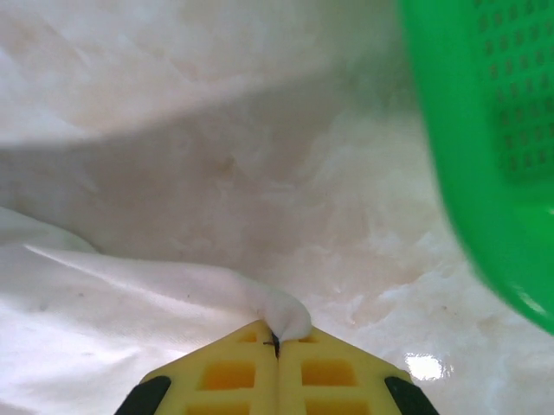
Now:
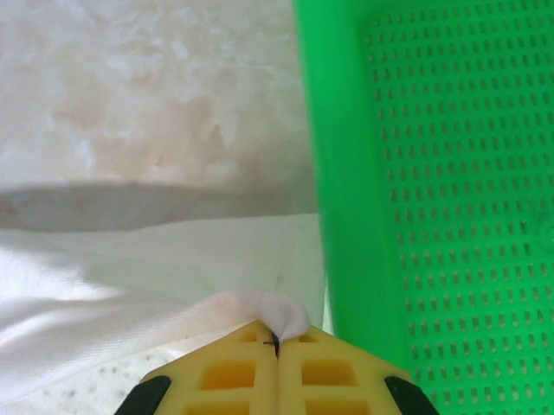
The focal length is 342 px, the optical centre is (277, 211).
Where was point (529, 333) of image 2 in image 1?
out of view
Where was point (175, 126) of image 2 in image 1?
out of view
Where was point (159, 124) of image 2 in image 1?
out of view
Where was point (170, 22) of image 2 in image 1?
out of view
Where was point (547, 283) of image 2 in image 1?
out of view
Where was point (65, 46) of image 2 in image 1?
out of view
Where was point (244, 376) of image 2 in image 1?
on the gripper
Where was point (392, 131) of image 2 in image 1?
out of view
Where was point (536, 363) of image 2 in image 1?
out of view
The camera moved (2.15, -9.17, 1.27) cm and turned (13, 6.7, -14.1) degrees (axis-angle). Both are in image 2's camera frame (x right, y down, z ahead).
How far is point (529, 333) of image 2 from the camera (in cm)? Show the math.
Same point in image 1: out of view, so can't triangulate
Depth by eye ≈ 17.1 cm
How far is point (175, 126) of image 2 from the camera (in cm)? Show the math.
Same point in image 1: out of view, so can't triangulate
Depth by eye ≈ 19.4 cm
